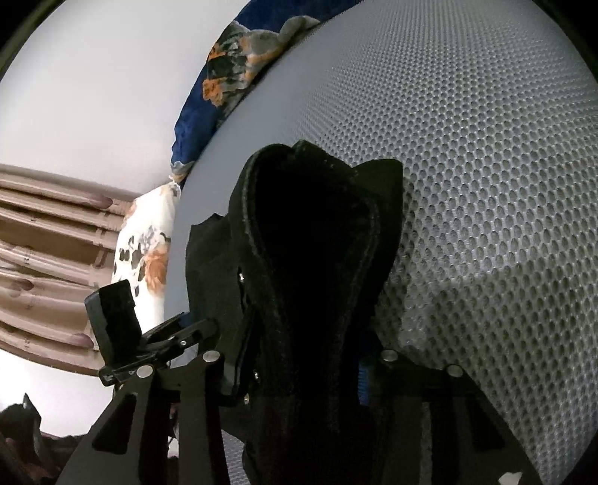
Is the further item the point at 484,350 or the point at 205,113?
the point at 205,113

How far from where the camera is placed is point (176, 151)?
565 millimetres

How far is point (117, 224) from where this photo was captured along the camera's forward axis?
2.859 feet

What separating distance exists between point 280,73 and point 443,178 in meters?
0.333

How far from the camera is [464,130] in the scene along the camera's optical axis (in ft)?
0.273

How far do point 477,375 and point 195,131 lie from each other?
0.644m

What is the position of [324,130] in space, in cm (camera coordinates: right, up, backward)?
(2.2, 10.4, -17.2)

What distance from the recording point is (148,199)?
0.743 metres

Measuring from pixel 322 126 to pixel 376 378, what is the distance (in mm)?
186

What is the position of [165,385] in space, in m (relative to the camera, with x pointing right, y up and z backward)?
(-0.047, -0.046, -0.061)

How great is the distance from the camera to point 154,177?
2.750ft

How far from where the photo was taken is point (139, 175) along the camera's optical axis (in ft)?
2.670

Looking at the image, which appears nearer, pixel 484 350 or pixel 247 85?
pixel 484 350

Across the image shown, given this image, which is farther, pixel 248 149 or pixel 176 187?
pixel 176 187

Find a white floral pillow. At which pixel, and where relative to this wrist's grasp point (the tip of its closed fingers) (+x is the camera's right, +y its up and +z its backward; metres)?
(145, 253), offset (-0.522, 0.039, -0.540)

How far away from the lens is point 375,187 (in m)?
0.115

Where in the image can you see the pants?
[314,260]

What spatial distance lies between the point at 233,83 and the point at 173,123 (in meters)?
0.326

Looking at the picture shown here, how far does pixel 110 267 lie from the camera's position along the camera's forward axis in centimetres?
85.7
